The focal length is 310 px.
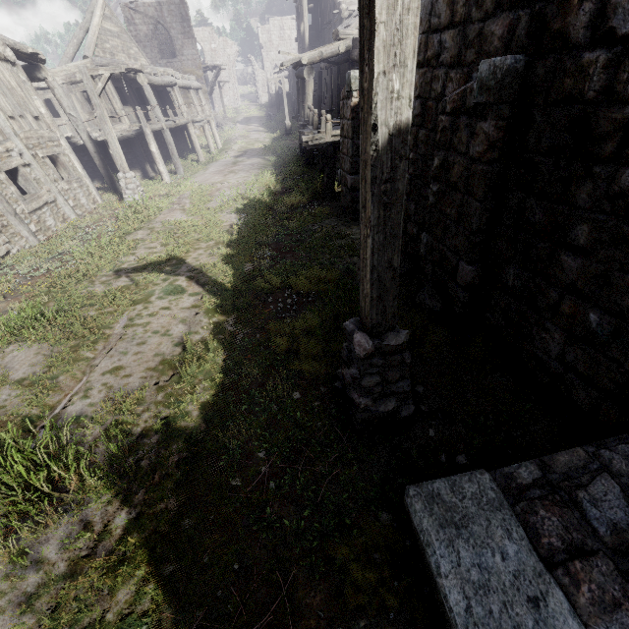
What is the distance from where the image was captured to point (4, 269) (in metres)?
8.62

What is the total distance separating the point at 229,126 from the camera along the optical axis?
39.4m

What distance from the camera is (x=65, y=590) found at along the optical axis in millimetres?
2576

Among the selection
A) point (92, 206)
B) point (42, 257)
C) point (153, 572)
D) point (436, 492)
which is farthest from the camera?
point (92, 206)

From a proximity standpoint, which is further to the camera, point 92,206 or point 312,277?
point 92,206

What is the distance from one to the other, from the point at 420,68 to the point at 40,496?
25.4 feet

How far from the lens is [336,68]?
17828mm

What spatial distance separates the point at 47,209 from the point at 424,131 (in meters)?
12.7

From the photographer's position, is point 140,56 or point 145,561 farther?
point 140,56

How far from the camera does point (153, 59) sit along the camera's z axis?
104 ft

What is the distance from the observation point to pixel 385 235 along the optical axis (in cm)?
263

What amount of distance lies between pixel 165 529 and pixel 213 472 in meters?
0.66

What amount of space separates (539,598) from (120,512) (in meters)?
3.47

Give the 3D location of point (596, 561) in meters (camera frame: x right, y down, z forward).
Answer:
(1.89, 1.66, 2.12)

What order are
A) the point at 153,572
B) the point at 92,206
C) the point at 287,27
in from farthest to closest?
the point at 287,27, the point at 92,206, the point at 153,572

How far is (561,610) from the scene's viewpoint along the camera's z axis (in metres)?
1.91

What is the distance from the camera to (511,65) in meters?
3.10

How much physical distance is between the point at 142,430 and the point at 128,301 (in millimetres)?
3505

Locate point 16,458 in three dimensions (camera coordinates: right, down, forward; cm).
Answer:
(-284, 137, 299)

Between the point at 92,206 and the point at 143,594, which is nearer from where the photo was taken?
the point at 143,594

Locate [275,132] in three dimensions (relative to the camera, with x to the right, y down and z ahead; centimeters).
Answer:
(-415, -1949, 3362)

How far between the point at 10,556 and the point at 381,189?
4540 mm

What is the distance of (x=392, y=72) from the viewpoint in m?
2.02
